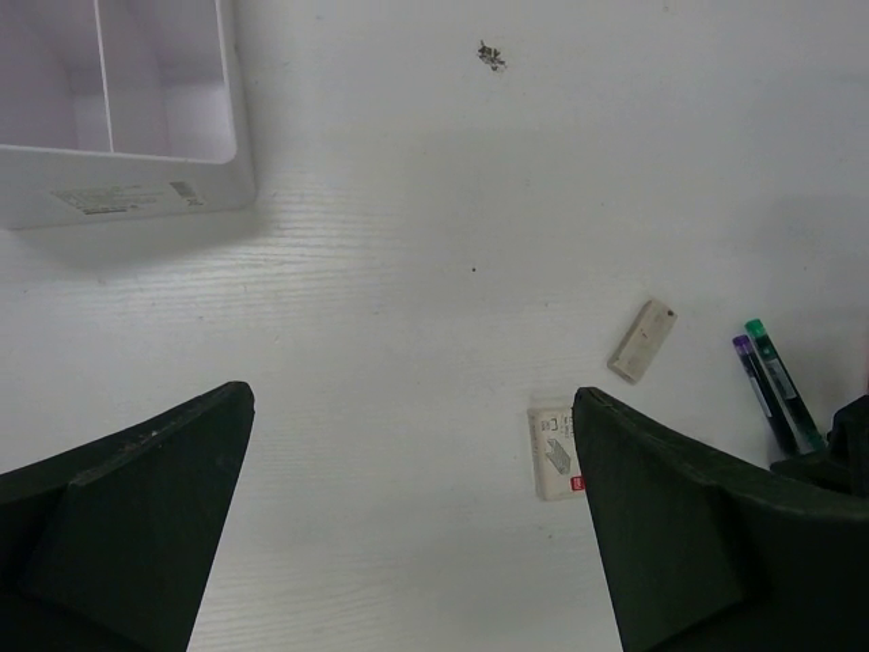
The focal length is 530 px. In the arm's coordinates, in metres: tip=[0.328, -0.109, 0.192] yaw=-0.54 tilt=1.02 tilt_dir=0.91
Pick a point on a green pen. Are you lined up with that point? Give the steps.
Green pen: pixel (777, 372)
Where the gripper would land if it went straight down: (364, 397)
Gap right in the image: about 0.277 m
Gap up in the image: about 0.019 m
Image right, in the arm's axes = (cos(yaw), sin(yaw)) = (cos(-0.54), sin(-0.54)) = (0.858, -0.514)
Image up, in the arm's axes = (-sin(yaw), cos(yaw)) = (0.514, 0.858)
Move = gap right * image right + gap up * image up = 0.277 * (0.858, -0.514) + 0.019 * (0.514, 0.858) = (0.247, -0.126) m
New position = tip + move = (0.328, -0.109) + (0.247, -0.126) = (0.575, -0.235) m
Distance to move = sqrt(0.247^2 + (-0.126)^2) = 0.277 m
Lined up (within 0.02 m)? 0.277 >= 0.02, so no
